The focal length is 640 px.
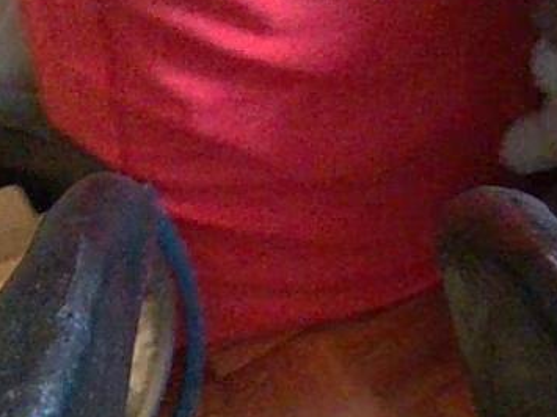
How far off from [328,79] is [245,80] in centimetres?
5.4

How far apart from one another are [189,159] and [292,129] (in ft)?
0.212

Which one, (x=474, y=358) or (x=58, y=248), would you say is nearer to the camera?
(x=58, y=248)

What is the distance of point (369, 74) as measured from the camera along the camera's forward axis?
370mm

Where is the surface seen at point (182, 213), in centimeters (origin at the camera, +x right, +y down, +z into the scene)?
(-6.5, 0.4, 41.9)

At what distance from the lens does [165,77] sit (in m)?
0.310

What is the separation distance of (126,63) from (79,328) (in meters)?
0.258

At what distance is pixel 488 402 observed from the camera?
8.8cm

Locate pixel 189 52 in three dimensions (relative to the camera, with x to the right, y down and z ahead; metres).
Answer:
(-0.043, -0.075, 0.298)

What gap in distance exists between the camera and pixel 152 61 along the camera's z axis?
30.0 cm

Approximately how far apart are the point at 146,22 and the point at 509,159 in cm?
36.4

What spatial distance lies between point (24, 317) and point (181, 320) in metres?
0.360

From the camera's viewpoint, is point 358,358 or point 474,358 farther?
point 358,358

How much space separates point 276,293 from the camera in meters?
0.547

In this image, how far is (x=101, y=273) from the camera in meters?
0.070

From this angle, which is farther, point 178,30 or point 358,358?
point 358,358

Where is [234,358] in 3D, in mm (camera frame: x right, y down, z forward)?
(-45, 148, 633)

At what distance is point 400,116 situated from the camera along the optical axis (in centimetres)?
42.1

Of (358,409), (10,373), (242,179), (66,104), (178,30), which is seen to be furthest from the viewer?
(358,409)

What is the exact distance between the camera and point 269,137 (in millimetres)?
378

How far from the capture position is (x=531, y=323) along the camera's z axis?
0.246ft

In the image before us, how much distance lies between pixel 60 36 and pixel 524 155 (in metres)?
0.383

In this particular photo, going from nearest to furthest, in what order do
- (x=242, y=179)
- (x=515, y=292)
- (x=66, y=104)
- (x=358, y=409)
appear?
(x=515, y=292) → (x=66, y=104) → (x=242, y=179) → (x=358, y=409)
